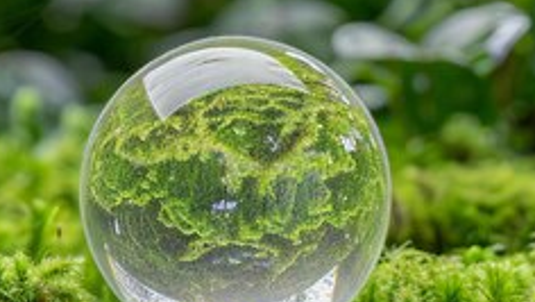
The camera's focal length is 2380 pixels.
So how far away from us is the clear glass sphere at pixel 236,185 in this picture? 601 millimeters
